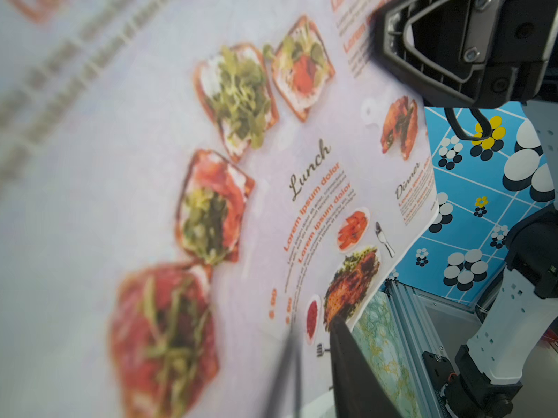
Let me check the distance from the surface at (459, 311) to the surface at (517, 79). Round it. 34 inches
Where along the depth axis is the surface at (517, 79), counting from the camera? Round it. 5 inches
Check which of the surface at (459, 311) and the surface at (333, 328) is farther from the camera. The surface at (459, 311)
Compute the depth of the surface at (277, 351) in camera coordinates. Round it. 4 inches
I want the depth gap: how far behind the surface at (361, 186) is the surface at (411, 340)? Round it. 19 inches
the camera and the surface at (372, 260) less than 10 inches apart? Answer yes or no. Yes
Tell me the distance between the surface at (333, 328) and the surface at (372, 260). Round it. 3 inches
